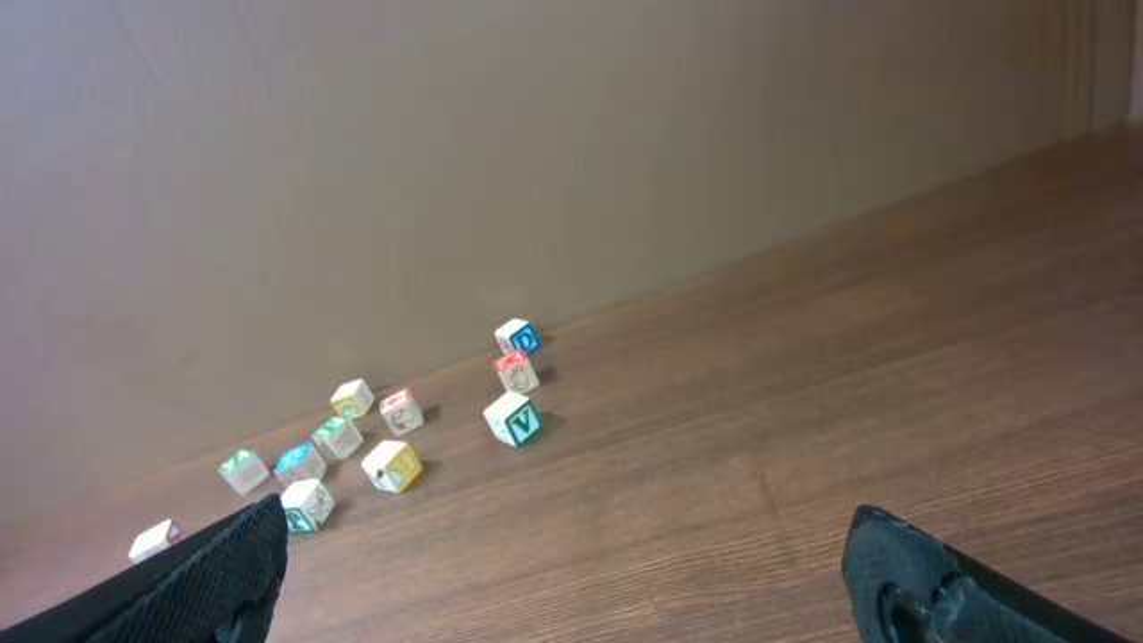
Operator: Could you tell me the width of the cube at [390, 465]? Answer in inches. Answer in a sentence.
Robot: The estimated width of the cube at [390, 465] is 1.6 in.
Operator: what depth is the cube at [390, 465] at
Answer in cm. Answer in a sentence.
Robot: Looking through the camera, the cube at [390, 465] is about 45.9 cm away.
